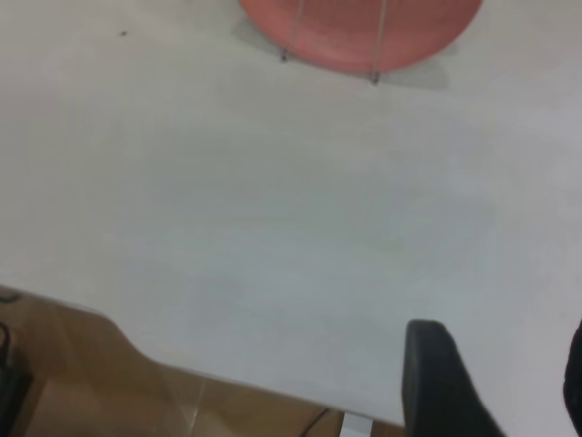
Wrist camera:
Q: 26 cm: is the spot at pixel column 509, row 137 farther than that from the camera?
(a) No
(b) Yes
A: (b) Yes
